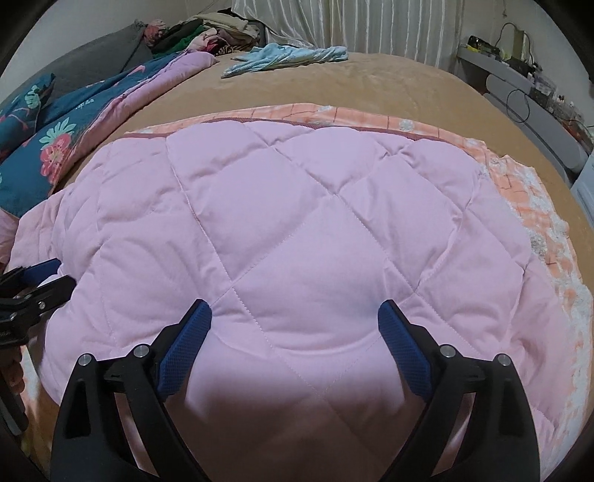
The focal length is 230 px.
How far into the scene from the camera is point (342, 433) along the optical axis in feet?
0.228

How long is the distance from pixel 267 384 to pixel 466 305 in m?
0.108

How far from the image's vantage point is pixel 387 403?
0.242 feet

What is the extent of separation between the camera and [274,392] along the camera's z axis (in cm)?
8.1

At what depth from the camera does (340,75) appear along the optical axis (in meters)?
0.530

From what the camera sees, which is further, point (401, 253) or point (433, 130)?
point (433, 130)

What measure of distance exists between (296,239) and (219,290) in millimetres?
47

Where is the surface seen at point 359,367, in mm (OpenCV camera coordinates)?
(28, 54, 86)

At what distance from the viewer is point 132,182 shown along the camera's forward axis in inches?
5.50

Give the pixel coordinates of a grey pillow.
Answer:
(103, 59)

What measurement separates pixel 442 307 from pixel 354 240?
61 millimetres

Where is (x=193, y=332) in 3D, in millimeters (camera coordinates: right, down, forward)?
(-43, 38, 85)

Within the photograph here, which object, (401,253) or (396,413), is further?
(401,253)

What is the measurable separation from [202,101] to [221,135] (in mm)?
465

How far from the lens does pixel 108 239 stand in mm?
113

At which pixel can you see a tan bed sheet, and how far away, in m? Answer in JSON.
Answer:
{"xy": [371, 82], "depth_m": 0.489}

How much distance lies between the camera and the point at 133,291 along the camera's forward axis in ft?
0.325

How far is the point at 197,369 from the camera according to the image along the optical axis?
85 millimetres

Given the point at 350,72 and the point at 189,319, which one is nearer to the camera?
the point at 189,319

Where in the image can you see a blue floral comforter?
(56, 140)

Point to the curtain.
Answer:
[371,26]
